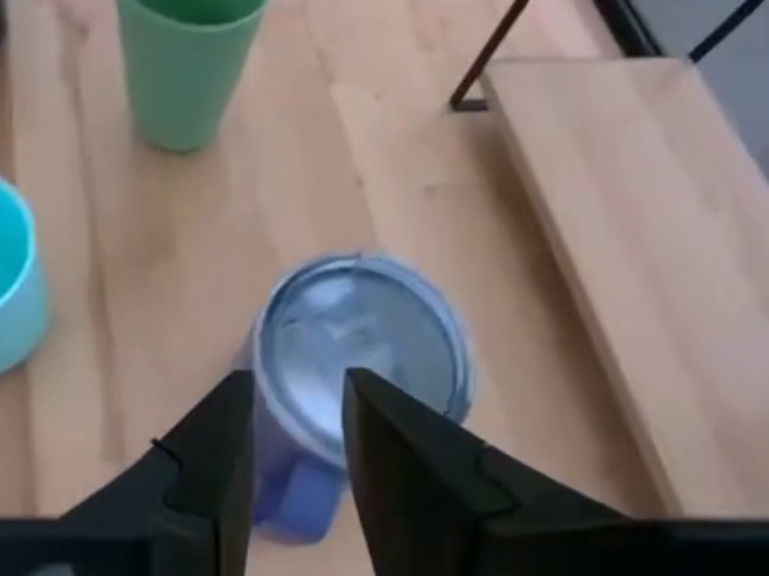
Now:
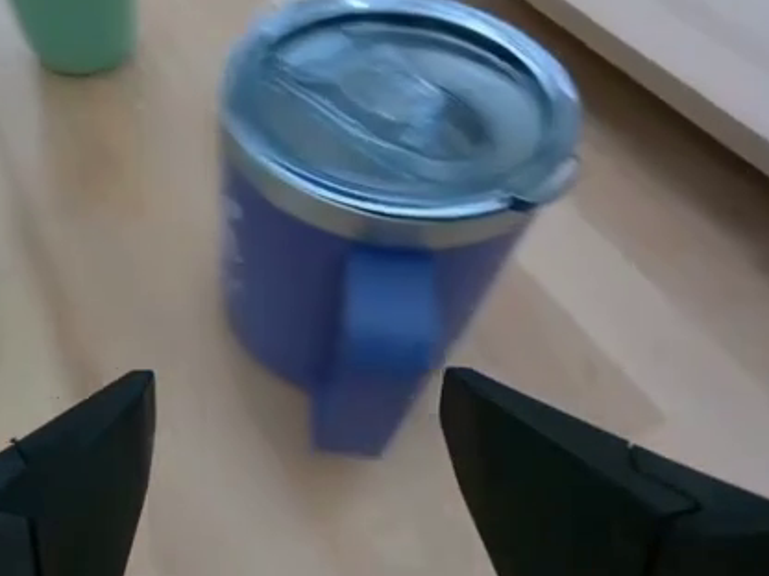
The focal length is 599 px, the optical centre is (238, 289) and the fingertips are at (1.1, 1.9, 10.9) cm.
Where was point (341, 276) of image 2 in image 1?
[293, 465]
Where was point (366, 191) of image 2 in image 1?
[316, 429]
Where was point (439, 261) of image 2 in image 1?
[339, 477]
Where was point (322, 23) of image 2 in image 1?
[343, 269]
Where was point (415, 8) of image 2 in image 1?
[407, 281]
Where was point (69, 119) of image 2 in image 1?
[147, 190]
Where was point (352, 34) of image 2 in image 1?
[358, 282]
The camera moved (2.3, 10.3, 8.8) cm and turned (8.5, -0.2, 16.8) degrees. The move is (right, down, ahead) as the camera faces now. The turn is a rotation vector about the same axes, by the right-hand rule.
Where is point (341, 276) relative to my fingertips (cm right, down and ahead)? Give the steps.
Same point in image 1: (293, 465)
Lens distortion: small
Corrected for the turn = (293, 465) rotated by (-8.5, 0.2, -16.8) degrees = (363, 540)
Parallax in y = 540 - 276 = 264 px
Pixels from centre = 540 - 289 = 251 px
Depth = (focal length * move down - pixels from centre * move ahead) / parallax = (599 * 10.3 - 251 * 8.8) / 264 = (6169.7 - 2208.8) / 264 = 3960.9 / 264 = 15.0 cm
Right of the camera = (x - centre x) * depth / focal length = (341 - 238) * 15.0 / 599 = 2.6 cm
Down from the camera = (y - centre y) * depth / focal length = (276 - 289) * 15.0 / 599 = -0.3 cm
Offset = (right, down, depth) - fingertips = (2.6, -0.3, 15.0) - (1.1, 1.9, 10.9) = (1.5, -2.2, 4.1) cm
If I closed now, would that point be between the fingertips? no
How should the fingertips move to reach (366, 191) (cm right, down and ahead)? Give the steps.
Same point in image 1: (316, 429)
Lens distortion: small
Corrected for the turn = (316, 429) rotated by (-8.5, 0.2, -16.8) degrees = (374, 495)
Parallax in y = 495 - 191 = 304 px
Pixels from centre = 495 - 289 = 206 px
Depth = (focal length * move down - pixels from centre * move ahead) / parallax = (599 * 10.3 - 206 * 8.8) / 304 = (6169.7 - 1812.8) / 304 = 4356.9 / 304 = 14.3 cm
Right of the camera = (x - centre x) * depth / focal length = (366 - 238) * 14.3 / 599 = 3.1 cm
Down from the camera = (y - centre y) * depth / focal length = (191 - 289) * 14.3 / 599 = -2.3 cm
Offset = (right, down, depth) - fingertips = (3.1, -2.3, 14.3) - (1.1, 1.9, 10.9) = (2.0, -4.2, 3.4) cm
If I closed now, would that point be between the fingertips? no
